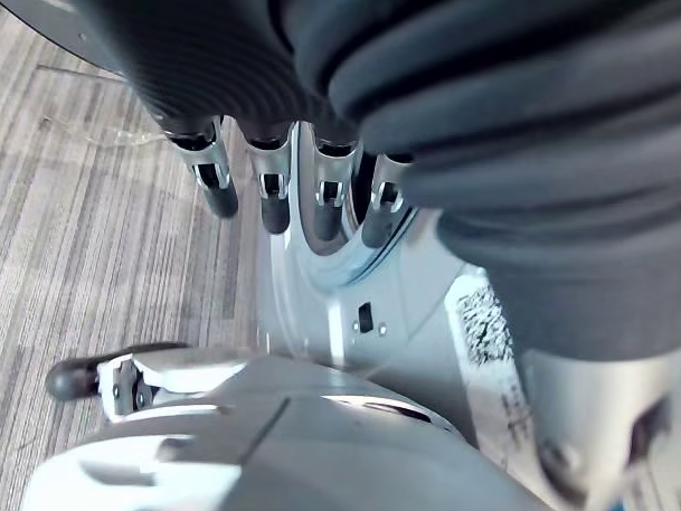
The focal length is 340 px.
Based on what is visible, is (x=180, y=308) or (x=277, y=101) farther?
(x=180, y=308)

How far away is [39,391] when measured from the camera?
1.613ft

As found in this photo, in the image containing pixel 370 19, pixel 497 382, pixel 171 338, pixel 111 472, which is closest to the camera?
pixel 370 19

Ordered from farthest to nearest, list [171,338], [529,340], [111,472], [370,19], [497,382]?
[171,338], [497,382], [111,472], [529,340], [370,19]

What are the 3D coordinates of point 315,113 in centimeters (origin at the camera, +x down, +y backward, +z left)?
(-3.1, -7.5, 0.5)

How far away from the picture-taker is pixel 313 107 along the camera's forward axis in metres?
0.07

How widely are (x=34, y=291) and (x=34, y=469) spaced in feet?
0.85

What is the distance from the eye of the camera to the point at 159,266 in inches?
24.17

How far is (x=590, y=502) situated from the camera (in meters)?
0.06

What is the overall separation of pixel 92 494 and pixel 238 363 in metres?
0.11

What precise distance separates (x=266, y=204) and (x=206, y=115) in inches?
4.17

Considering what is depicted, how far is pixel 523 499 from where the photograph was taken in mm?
67

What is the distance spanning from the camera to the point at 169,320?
58.1cm

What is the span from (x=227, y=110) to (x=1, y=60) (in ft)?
3.18

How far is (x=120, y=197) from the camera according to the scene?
0.65m

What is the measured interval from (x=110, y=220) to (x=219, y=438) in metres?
0.66

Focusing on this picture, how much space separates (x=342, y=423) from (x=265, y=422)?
0.063 feet

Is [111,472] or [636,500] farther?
[111,472]

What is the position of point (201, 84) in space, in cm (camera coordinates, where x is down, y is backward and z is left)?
(-3.1, -6.3, 2.5)

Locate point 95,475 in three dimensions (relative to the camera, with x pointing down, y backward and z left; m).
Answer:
(0.060, -0.092, 0.067)

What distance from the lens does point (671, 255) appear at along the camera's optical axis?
45mm

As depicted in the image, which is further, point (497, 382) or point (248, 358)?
point (248, 358)

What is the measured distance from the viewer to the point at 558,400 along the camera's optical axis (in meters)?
0.06
